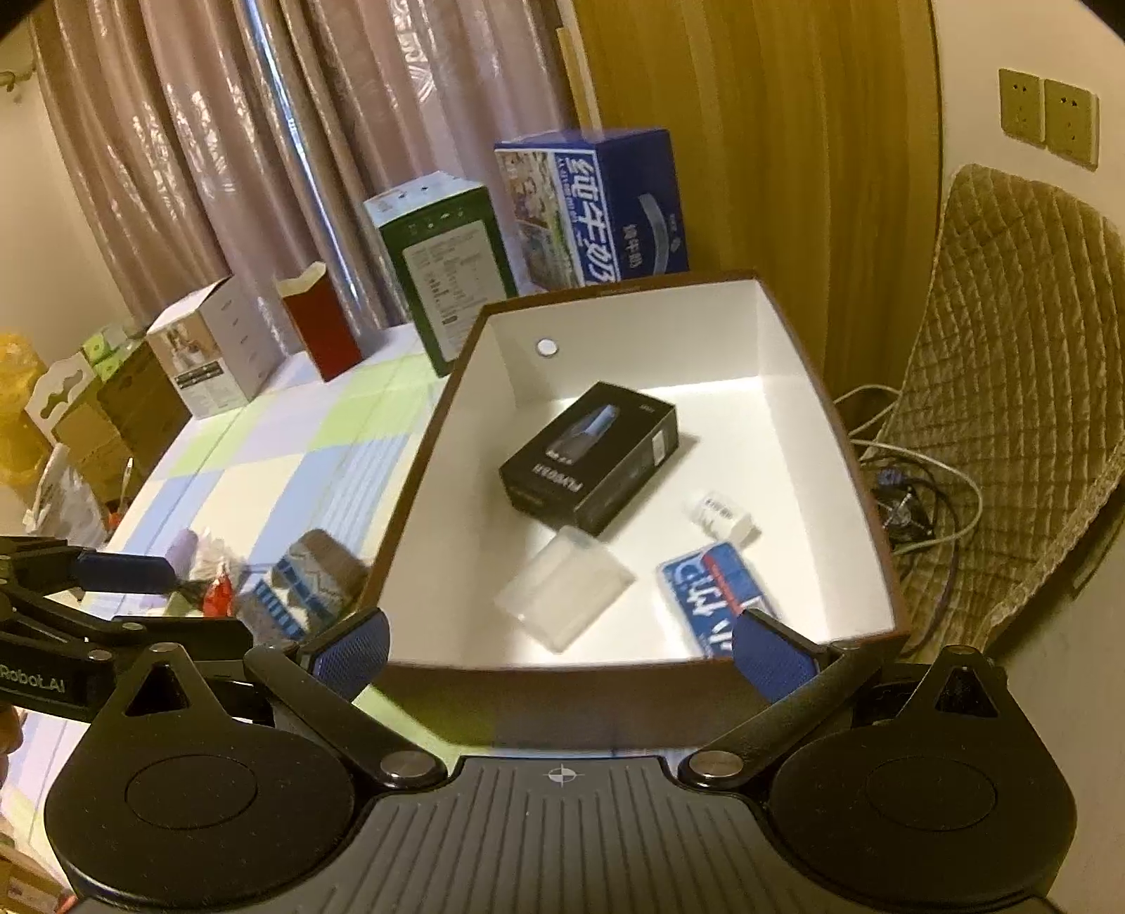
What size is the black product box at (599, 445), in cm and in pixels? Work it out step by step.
True size ≈ 12.7 cm
Endpoints: (535, 517), (645, 395)
Apparent size = √((645 - 535)² + (517 - 395)²) = 164 px
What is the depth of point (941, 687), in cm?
6.3
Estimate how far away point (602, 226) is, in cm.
47.4
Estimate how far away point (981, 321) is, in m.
0.46
